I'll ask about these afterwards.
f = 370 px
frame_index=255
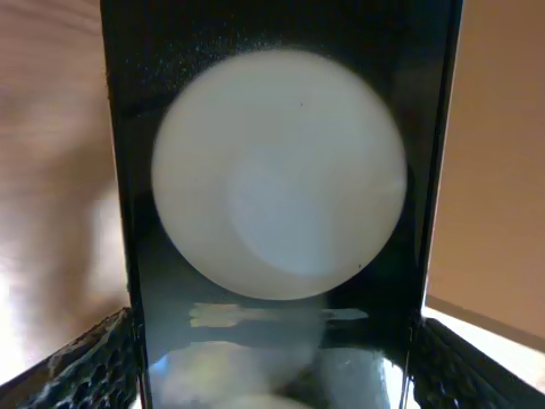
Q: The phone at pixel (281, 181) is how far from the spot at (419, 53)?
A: It comes to 3.8 centimetres.
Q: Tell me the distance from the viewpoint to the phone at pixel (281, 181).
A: Looks like 7.9 centimetres.
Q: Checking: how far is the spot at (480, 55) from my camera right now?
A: Roughly 71.4 centimetres.
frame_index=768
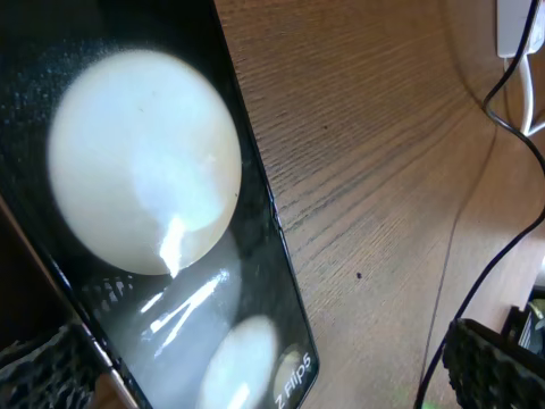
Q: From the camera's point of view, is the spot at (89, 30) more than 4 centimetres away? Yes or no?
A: Yes.
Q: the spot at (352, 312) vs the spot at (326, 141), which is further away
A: The spot at (352, 312) is further.
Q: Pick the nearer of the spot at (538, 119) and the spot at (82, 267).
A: It looks like the spot at (82, 267) is nearer.
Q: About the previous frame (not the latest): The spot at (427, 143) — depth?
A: Maybe 7.7 centimetres.
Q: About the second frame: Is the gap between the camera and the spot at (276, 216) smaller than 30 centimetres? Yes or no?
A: Yes.
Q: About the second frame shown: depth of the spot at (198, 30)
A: I'd estimate 10.3 centimetres.
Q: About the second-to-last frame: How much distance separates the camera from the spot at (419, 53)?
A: 7.2 centimetres.
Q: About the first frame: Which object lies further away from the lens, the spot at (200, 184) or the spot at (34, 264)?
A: It would be the spot at (34, 264).
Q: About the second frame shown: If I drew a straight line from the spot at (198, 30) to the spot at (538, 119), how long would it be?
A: Roughly 50.6 centimetres.
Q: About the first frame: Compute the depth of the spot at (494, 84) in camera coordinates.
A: Close to 71.5 centimetres.
